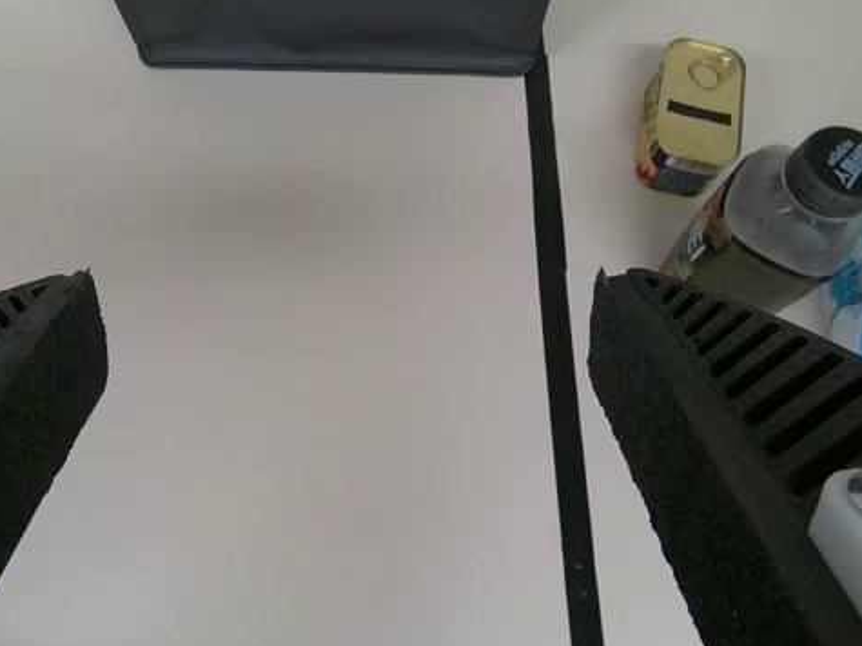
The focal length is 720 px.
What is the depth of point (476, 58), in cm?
53.4
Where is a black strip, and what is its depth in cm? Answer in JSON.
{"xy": [585, 617], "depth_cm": 38.9}
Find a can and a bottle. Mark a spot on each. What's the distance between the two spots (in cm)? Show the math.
Can: at (694, 100), depth ≈ 48.0 cm
Bottle: at (773, 233), depth ≈ 34.5 cm
Difference in the image plane ≈ 9.4 cm
Depth difference = 48.0 - 34.5 = 13.5 cm
Distance = sqrt(difference in the image plane^2 + depth difference^2) = sqrt(9.4^2 + 13.5^2) = 16.5 cm
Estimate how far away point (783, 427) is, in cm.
7.5
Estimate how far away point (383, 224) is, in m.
0.490
